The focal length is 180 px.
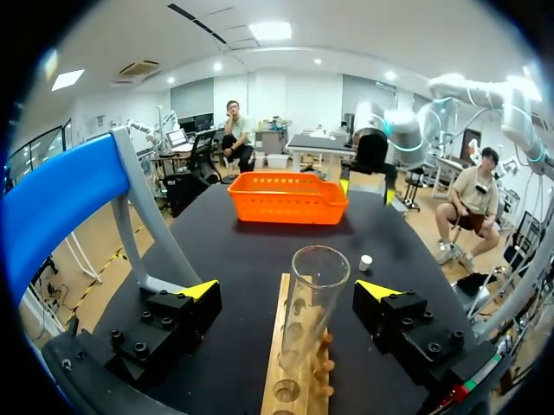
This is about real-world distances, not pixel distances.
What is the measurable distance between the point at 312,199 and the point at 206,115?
580.1cm

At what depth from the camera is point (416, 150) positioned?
1.422 ft

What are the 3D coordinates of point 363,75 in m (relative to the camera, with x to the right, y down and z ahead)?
(2.135, -3.884, 3.624)

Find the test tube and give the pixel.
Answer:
(313, 303)

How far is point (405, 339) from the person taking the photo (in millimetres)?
49

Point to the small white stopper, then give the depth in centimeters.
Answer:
(365,262), 31.1 centimeters

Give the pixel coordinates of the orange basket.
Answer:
(287, 208)

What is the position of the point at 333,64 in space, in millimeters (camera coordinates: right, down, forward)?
(1148, -3638, 3164)

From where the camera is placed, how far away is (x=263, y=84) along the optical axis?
400.7cm

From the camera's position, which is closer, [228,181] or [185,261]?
[185,261]

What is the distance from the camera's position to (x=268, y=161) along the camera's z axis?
3.544 metres

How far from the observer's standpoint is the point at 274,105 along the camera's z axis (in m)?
4.310

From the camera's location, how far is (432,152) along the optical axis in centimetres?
316.6

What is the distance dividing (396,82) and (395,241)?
18.336ft

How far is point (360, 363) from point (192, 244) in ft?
1.306

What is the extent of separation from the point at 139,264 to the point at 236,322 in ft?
0.636

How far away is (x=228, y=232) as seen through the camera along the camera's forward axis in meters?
0.425

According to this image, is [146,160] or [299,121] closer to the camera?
[146,160]

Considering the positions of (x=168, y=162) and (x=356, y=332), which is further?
(x=168, y=162)

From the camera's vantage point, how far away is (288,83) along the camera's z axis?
408.5 centimetres

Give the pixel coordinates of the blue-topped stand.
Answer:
[52, 194]
